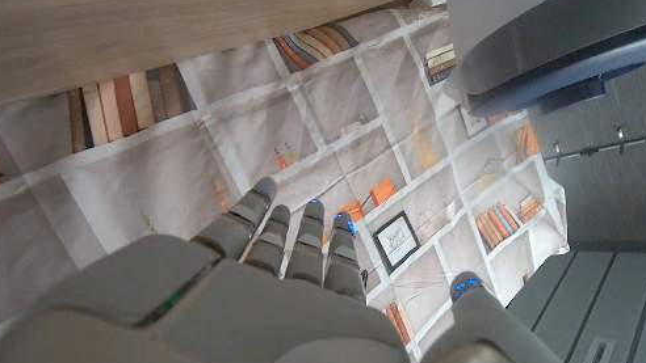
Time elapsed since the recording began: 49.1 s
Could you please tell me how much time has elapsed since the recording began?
49.1 seconds have elapsed since the recording began.
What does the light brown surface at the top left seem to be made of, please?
Wood or wood-effect board
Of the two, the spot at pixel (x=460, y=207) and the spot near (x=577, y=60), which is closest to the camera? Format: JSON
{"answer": "spot near (x=577, y=60)"}
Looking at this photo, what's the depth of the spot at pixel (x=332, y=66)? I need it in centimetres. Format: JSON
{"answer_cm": 64.7}
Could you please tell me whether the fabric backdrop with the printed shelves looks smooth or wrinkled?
Wrinkled
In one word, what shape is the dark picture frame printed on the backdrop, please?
Rectangular
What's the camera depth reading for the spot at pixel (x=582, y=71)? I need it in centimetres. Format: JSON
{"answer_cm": 18.3}
